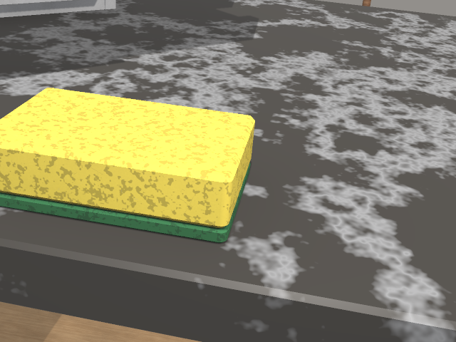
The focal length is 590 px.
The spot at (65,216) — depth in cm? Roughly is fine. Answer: approx. 23 centimetres
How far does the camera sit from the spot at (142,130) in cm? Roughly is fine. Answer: approx. 24 centimetres
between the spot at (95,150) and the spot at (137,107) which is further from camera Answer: the spot at (137,107)
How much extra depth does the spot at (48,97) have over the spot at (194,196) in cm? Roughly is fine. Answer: approx. 5 centimetres
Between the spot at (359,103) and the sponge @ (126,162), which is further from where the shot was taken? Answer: the spot at (359,103)
